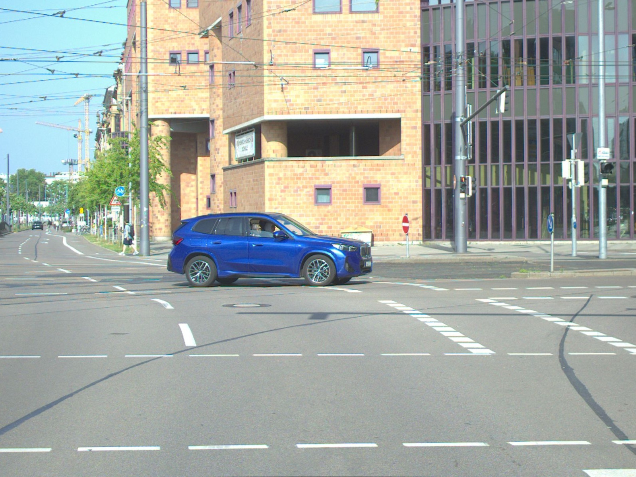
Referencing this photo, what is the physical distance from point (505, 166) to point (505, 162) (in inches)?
10.5

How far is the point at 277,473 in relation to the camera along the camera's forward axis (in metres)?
8.10

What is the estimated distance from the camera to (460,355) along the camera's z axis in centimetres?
1524

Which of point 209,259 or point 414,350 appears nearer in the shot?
point 414,350

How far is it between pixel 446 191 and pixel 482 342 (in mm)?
50704

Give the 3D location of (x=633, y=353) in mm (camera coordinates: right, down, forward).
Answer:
(3603, 1305, 15558)

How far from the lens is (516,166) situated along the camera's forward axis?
65.1m

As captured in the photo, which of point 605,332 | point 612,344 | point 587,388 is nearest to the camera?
point 587,388

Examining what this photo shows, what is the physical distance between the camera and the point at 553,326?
62.4 feet

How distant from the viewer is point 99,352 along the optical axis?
15.2 metres

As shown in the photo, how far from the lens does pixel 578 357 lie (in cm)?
1513

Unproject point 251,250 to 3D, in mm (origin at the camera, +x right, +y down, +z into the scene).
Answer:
(-1439, 265, 29526)

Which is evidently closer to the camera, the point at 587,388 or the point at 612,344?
the point at 587,388

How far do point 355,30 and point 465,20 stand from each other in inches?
212

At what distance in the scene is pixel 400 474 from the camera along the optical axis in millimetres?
8055

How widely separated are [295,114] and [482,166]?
952 cm

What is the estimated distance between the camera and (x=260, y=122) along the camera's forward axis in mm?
70841

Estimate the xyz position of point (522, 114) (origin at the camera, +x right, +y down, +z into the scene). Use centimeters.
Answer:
(977, -586, 6492)

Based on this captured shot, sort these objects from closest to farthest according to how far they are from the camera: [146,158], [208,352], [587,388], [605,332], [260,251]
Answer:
[587,388]
[208,352]
[605,332]
[260,251]
[146,158]

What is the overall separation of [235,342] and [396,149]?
53.2 m

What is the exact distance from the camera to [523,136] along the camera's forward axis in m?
64.7

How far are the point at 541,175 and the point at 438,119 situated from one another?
20.0 ft

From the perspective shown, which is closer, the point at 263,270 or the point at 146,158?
the point at 263,270
